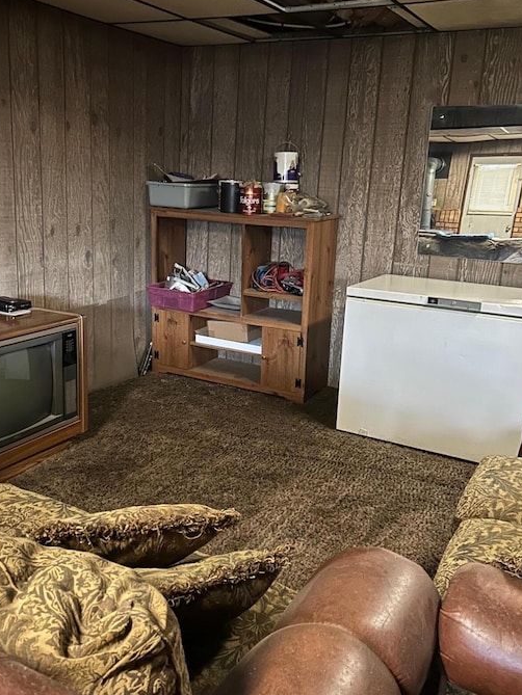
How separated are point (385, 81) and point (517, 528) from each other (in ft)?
8.86

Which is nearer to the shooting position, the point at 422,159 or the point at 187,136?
the point at 422,159

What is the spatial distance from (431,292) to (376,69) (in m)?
1.38

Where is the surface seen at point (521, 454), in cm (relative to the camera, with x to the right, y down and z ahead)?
(88, 36, 227)

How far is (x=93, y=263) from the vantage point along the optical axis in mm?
3766

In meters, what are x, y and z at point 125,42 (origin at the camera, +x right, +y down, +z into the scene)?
(-0.78, -1.75, 3.70)

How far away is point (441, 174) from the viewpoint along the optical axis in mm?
3584

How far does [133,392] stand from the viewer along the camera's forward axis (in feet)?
12.8

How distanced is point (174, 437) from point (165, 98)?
2194 millimetres

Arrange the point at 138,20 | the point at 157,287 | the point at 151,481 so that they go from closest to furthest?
the point at 151,481
the point at 138,20
the point at 157,287

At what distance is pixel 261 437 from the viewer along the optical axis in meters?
3.34

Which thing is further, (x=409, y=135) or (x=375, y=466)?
(x=409, y=135)

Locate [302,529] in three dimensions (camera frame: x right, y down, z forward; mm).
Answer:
(154, 687, 2495)

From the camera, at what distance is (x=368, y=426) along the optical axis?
11.0 ft

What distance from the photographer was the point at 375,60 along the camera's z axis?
3639mm

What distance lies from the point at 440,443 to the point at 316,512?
0.87m

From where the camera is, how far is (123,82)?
3.75 metres

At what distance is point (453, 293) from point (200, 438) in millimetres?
1426

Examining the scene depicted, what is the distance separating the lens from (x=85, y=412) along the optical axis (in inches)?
125

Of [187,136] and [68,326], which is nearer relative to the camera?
[68,326]

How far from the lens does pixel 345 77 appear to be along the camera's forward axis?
3741mm

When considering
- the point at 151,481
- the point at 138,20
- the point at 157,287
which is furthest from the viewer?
the point at 157,287

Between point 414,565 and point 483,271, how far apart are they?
8.78ft
